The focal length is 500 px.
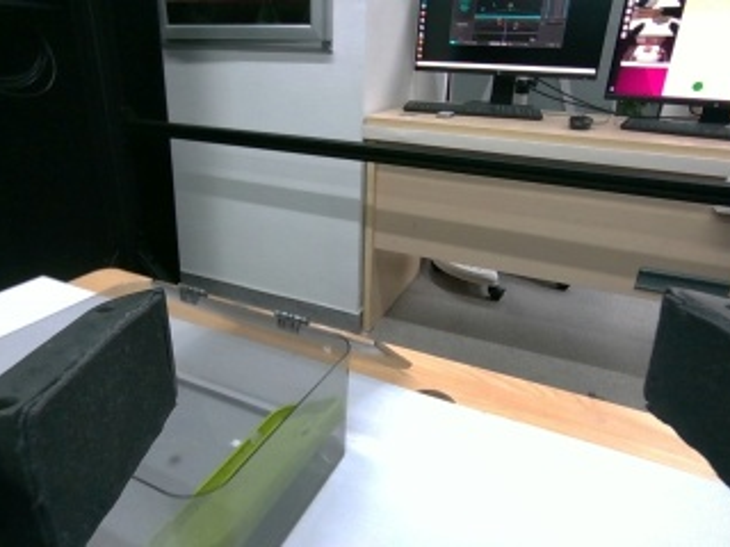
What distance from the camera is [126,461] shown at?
0.076 m

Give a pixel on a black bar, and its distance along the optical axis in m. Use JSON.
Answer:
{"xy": [455, 160], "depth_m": 1.087}

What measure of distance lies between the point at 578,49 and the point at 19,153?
5.417 ft

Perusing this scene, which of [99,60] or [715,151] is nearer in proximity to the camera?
[715,151]

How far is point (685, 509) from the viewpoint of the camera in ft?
1.157

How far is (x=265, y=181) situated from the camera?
1.681 m

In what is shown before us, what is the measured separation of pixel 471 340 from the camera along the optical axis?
1737mm

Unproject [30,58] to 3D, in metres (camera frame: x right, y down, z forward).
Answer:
(-0.911, -0.588, 1.342)

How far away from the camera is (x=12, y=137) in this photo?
1348mm

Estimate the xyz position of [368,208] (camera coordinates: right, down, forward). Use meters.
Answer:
(0.011, -0.205, 1.567)

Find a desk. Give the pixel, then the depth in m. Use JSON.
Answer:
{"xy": [591, 215], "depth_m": 1.309}

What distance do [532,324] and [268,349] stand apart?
1.610 metres

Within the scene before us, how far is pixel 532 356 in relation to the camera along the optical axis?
1.662 meters

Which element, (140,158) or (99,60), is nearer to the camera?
(99,60)

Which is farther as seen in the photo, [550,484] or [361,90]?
[361,90]

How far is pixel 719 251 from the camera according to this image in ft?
3.963

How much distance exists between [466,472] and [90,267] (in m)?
1.610

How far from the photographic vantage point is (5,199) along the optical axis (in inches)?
53.94

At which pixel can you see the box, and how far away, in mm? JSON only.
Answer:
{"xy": [224, 420], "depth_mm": 423}

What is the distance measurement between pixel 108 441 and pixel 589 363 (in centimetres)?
177.3
